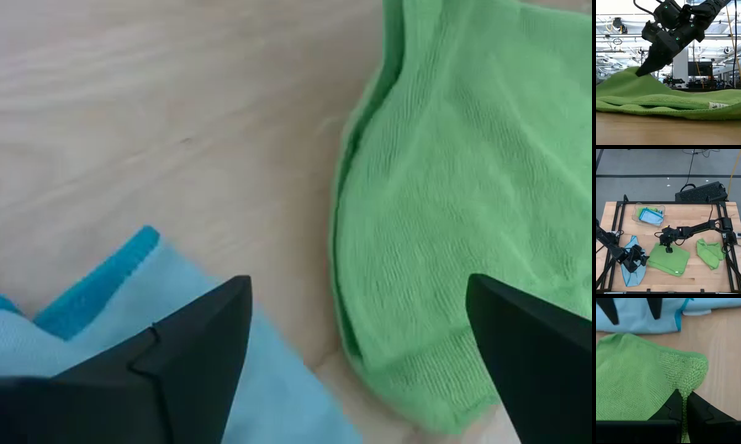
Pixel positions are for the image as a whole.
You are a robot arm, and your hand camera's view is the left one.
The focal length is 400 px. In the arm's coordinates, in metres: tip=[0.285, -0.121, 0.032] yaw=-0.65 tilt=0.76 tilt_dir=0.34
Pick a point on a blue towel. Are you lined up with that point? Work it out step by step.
Blue towel: at (4, 333)
Going straight down, the gripper lands at: (298, 305)
Error right in the image ≈ -0.084 m
Error up in the image ≈ -0.011 m
Image right, in the arm's axes = (cos(yaw), sin(yaw)) = (cos(-0.65), sin(-0.65)) = (0.796, -0.605)
Image up, in the arm's axes = (-sin(yaw), cos(yaw)) = (0.605, 0.796)
Move = error right * image right + error up * image up = -0.084 * (0.796, -0.605) + (-0.011) * (0.605, 0.796) = (-0.074, 0.042) m
Goal = tip + move = (0.285, -0.121) + (-0.074, 0.042) = (0.211, -0.079) m
Distance to move = sqrt((-0.074)^2 + 0.042^2) = 0.085 m
Lined up (within 0.02 m)? 0.085 >= 0.02, so no
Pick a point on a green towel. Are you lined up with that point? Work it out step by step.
Green towel: at (483, 185)
Going straight down, the gripper lands at: (298, 305)
Error right in the image ≈ 0.095 m
Error up in the image ≈ 0.061 m
Image right, in the arm's axes = (cos(yaw), sin(yaw)) = (cos(-0.65), sin(-0.65)) = (0.796, -0.605)
Image up, in the arm's axes = (-sin(yaw), cos(yaw)) = (0.605, 0.796)
Move = error right * image right + error up * image up = 0.095 * (0.796, -0.605) + 0.061 * (0.605, 0.796) = (0.113, -0.009) m
Goal = tip + move = (0.285, -0.121) + (0.113, -0.009) = (0.398, -0.130) m
Distance to move = sqrt(0.113^2 + (-0.009)^2) = 0.113 m
Lined up (within 0.02 m)? 0.113 >= 0.02, so no
